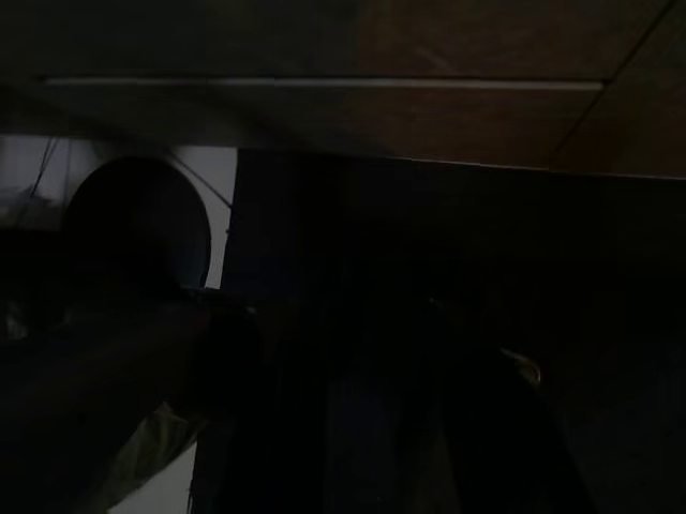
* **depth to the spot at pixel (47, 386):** 15 cm
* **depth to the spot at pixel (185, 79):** 37 cm
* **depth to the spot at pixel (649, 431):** 52 cm
